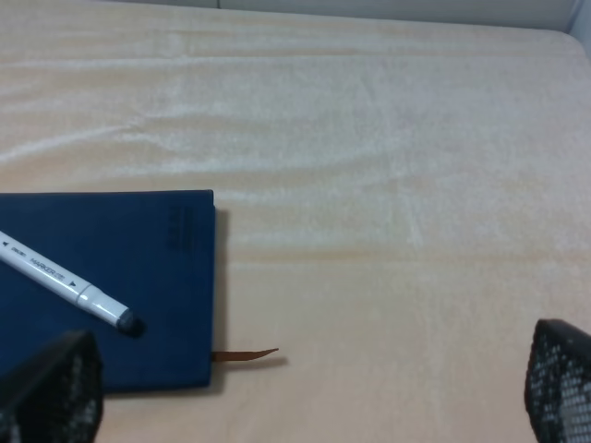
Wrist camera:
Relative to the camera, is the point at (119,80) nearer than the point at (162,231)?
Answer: no
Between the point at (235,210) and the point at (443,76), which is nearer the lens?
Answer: the point at (235,210)
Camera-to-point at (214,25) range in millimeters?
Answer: roughly 614 mm
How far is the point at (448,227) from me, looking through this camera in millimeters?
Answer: roughly 457 mm
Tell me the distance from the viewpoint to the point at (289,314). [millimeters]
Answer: roughly 399 mm
